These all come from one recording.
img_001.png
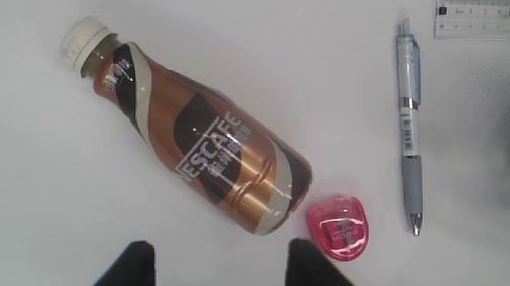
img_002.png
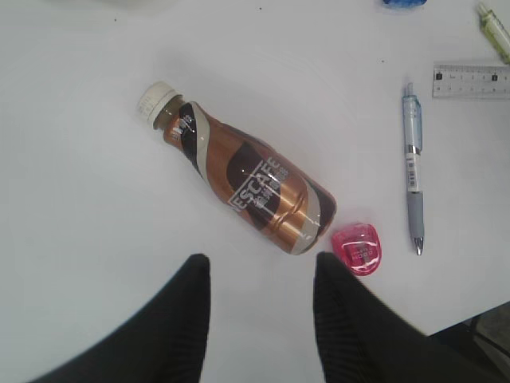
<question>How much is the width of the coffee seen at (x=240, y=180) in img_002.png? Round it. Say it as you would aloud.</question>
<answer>two inches</answer>
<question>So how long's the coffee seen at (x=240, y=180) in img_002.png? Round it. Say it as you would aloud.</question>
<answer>six inches</answer>
